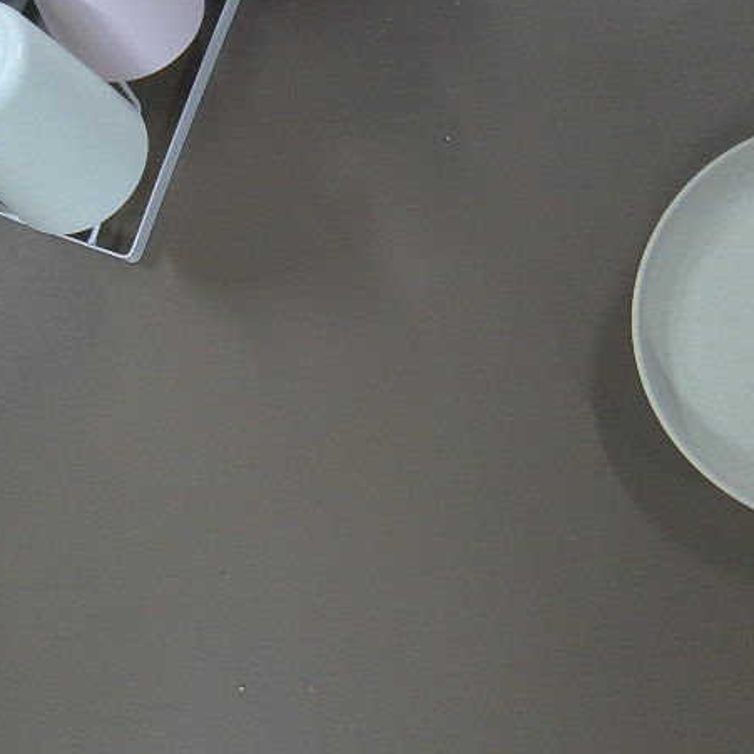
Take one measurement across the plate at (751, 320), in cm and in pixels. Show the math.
Actual size ≈ 17.0 cm
Edge pixels: (733, 147), (733, 497)
Size in the image = 497 - 147 = 350 px
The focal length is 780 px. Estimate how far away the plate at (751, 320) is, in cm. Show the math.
Depth = focal length × actual size / size in the image = 780 × 17.0 / 350 = 37.9 cm
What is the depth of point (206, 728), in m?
0.418
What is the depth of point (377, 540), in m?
0.413
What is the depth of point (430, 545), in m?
0.409
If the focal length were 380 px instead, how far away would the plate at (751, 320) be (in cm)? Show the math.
Depth = focal length × actual size / size in the image = 380 × 17.0 / 350 = 18.5 cm
